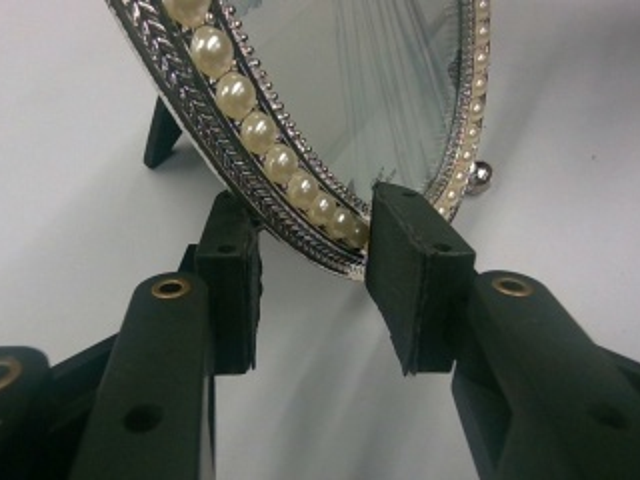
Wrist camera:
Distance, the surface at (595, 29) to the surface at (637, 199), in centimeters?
11.1 cm
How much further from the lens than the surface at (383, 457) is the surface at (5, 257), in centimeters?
3.9 cm
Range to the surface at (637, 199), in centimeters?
16.5 cm
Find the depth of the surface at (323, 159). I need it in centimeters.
9.3 cm
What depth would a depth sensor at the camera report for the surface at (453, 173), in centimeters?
13.7 cm
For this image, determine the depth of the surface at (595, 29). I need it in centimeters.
22.6 cm
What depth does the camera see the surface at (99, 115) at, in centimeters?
20.3 cm
